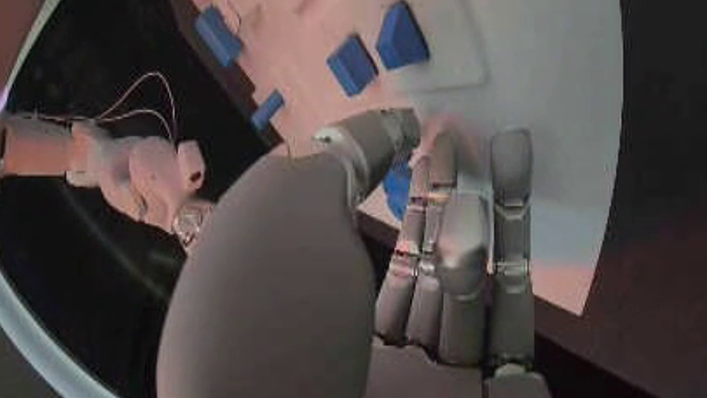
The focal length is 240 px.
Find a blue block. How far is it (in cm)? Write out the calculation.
Pixel: (400, 41)
Endpoints: (385, 14), (410, 64)
Apparent span = √((410 - 385)² + (64 - 14)²) = 56 px
True span ≈ 2.0 cm
Distance from the camera = focal length · true span / apparent span = 240 · 2.0 / 56 = 8.6 cm
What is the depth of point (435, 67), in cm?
9.5
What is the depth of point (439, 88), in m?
0.102
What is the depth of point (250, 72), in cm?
29.0
